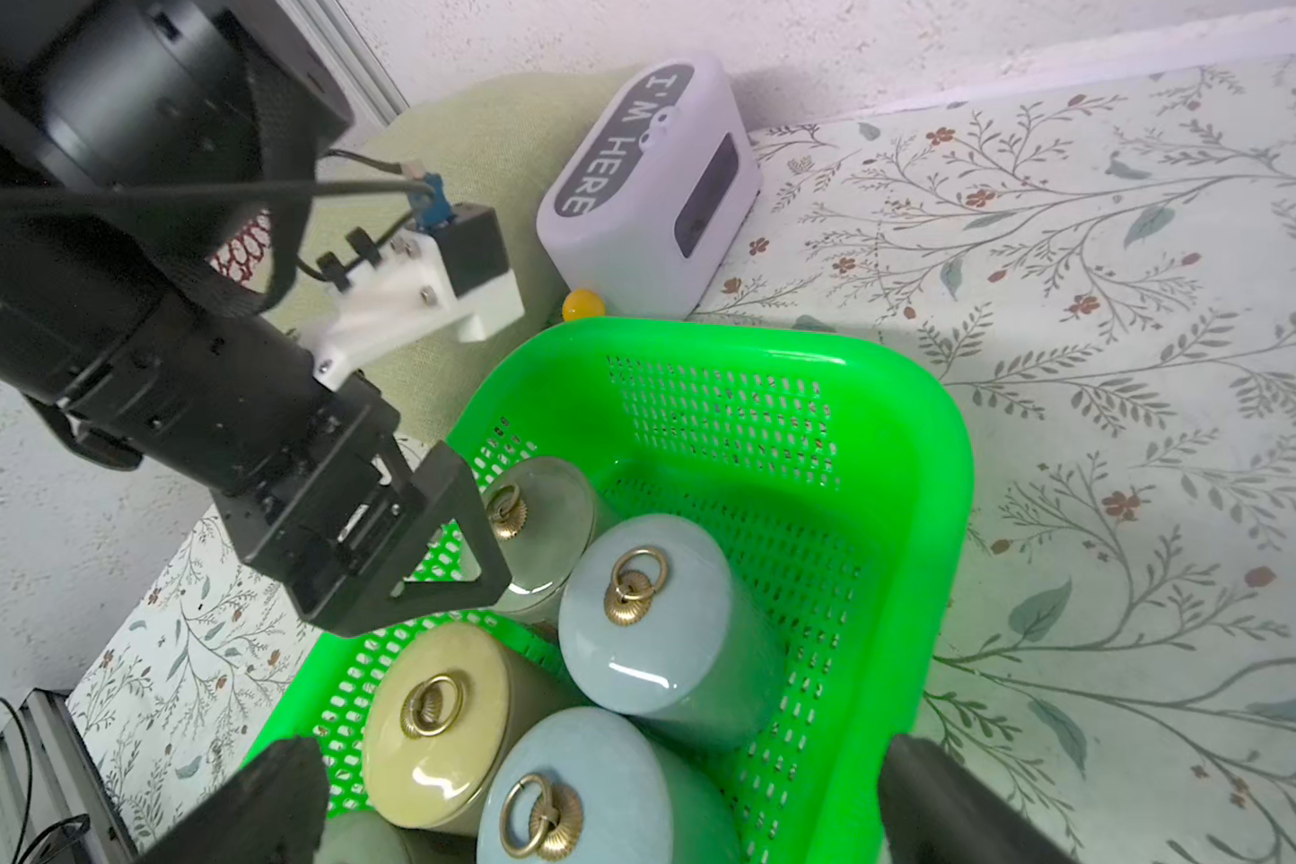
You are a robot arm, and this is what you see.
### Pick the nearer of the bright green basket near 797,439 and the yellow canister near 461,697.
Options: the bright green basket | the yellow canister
the yellow canister

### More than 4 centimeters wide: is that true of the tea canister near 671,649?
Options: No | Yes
Yes

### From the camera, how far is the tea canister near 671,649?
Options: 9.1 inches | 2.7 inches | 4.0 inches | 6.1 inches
9.1 inches

